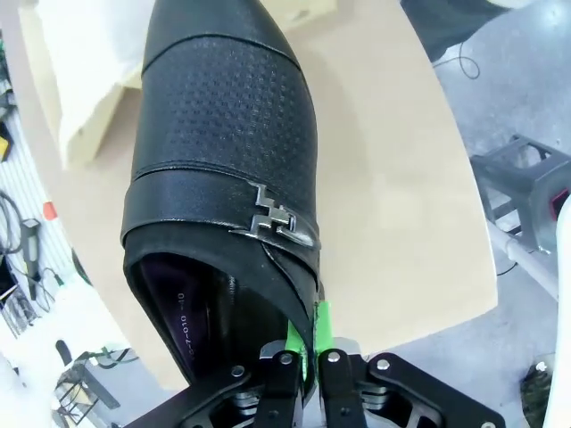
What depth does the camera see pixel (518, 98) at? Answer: Approx. 0.980 meters.
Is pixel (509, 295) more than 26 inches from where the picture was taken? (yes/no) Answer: Yes.
